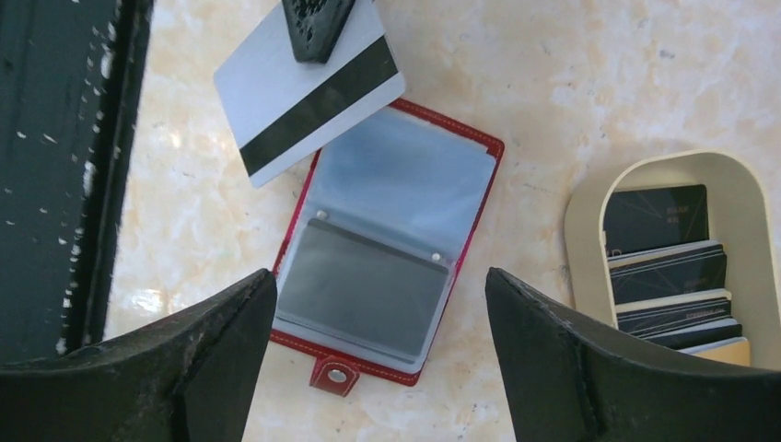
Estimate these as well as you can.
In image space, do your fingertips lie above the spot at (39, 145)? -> no
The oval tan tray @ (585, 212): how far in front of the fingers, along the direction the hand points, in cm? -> 6.6
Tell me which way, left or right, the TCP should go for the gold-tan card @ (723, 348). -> right
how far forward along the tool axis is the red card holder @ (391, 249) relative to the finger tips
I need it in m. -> 0.055
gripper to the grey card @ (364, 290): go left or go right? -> left
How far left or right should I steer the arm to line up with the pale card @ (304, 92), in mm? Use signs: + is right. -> -27
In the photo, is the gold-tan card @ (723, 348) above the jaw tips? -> no
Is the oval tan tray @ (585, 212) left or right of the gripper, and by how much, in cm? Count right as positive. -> 11.2
